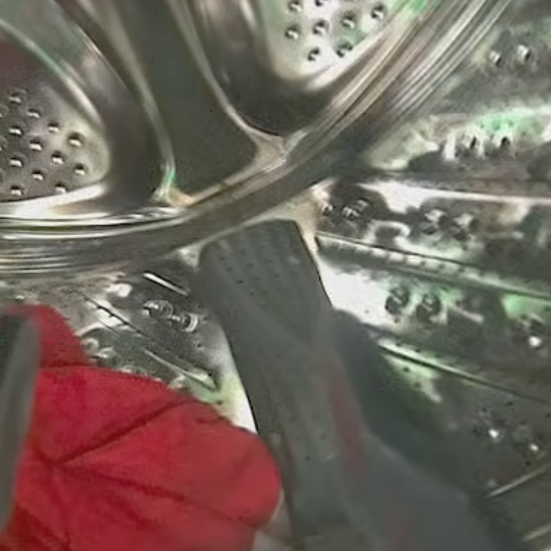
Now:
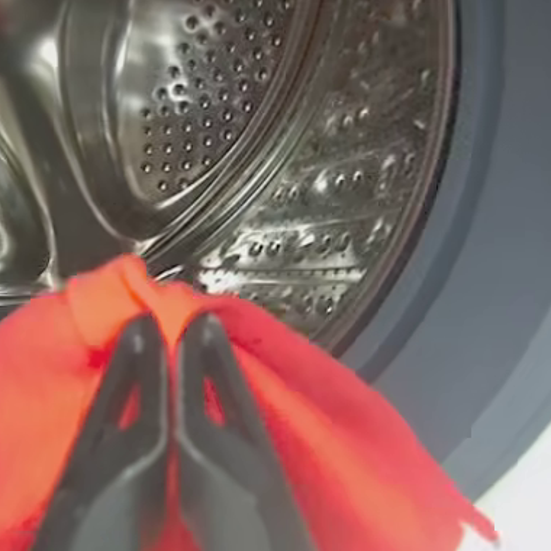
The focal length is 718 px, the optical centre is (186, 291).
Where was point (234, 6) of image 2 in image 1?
out of view
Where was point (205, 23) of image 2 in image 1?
out of view
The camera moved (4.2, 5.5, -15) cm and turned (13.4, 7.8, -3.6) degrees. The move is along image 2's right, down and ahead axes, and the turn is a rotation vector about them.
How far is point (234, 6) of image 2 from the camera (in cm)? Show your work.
Match in image 1: out of view, so can't triangulate
Estimated depth ≈ 53.1 cm
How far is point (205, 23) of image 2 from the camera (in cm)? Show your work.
Match in image 1: out of view, so can't triangulate
Estimated depth ≈ 53.1 cm
